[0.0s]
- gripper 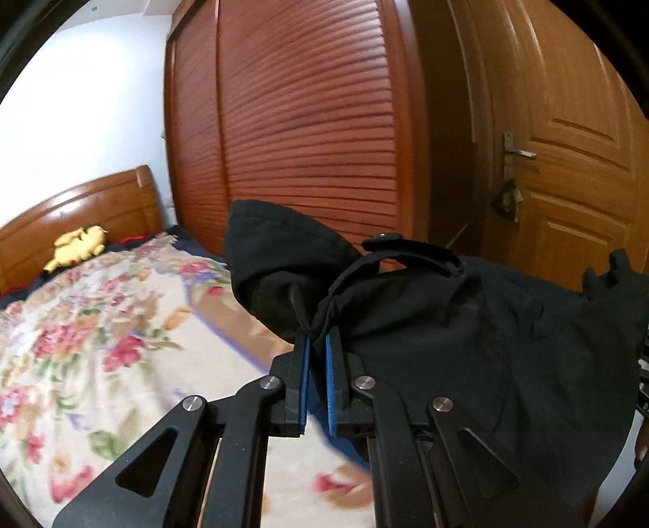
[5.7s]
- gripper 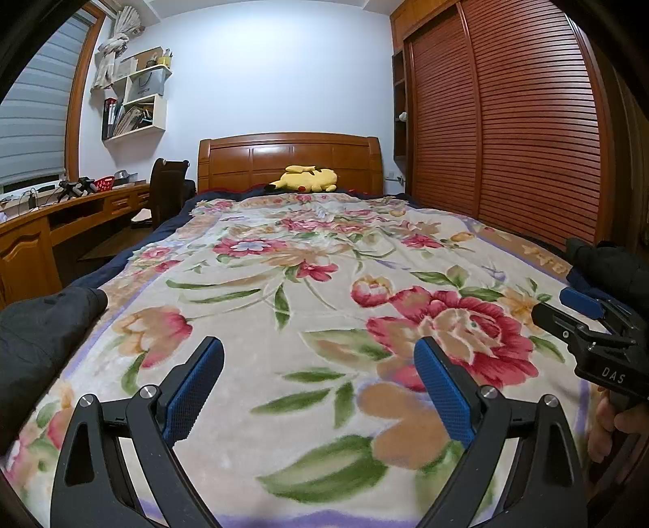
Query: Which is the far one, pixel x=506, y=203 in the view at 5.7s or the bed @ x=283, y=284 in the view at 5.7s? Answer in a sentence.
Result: My answer is pixel x=506, y=203 in the view at 5.7s.
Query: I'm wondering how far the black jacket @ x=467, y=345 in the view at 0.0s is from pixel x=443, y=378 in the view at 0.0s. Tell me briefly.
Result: Roughly 0.028 m in a straight line.
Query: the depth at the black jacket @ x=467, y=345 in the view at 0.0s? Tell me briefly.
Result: Maybe 0.128 m.
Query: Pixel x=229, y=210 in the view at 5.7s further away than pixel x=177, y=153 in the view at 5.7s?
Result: no
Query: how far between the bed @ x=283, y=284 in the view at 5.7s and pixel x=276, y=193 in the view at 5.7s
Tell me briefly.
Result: Around 1.223 m.
